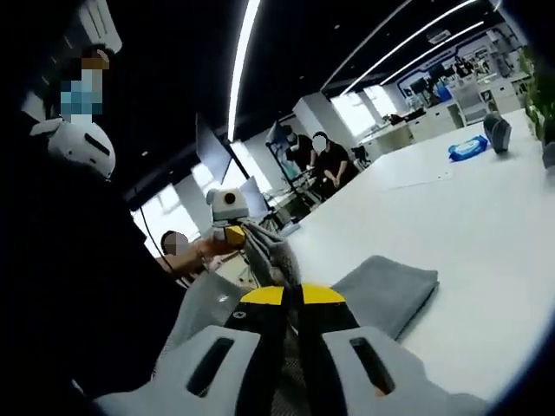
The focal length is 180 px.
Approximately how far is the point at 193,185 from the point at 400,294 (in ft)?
17.254

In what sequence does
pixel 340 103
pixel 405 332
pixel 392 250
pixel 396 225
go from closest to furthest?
pixel 405 332
pixel 392 250
pixel 396 225
pixel 340 103

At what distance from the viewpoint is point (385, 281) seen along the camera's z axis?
0.275 m

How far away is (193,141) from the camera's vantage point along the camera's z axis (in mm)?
3864

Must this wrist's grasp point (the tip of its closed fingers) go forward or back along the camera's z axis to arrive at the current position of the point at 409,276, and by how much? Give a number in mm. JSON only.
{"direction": "forward", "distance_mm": 117}

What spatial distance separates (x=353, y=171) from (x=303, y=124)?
130.78 inches

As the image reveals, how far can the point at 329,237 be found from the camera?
23.42 inches

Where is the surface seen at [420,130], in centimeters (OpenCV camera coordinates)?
(203.7, -110.4, 211.2)

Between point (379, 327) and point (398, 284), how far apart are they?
0.085 m

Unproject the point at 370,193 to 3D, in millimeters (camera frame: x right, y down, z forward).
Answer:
(354, -36, 725)

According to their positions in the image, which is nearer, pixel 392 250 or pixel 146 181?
pixel 392 250

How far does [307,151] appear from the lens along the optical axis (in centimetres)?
270.7

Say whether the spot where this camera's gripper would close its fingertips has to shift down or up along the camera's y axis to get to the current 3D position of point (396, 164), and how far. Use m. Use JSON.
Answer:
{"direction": "up", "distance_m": 0.258}

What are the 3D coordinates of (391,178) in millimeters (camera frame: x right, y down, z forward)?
(457, -102, 710)

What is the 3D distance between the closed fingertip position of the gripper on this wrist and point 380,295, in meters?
0.220

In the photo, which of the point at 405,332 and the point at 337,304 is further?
the point at 405,332

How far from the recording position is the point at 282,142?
2146mm

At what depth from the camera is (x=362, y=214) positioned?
1.967 ft

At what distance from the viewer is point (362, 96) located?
5.512m

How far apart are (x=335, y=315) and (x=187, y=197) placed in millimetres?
5296

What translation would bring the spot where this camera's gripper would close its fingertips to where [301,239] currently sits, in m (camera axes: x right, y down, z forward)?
(0.046, 0.099, 0.619)

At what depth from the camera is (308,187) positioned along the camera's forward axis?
2613mm

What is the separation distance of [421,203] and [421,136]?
2649 millimetres

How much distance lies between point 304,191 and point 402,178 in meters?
2.015

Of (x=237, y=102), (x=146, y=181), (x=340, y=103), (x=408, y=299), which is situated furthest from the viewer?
(x=340, y=103)

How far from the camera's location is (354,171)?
7.949 feet

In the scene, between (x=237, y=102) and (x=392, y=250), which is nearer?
(x=392, y=250)
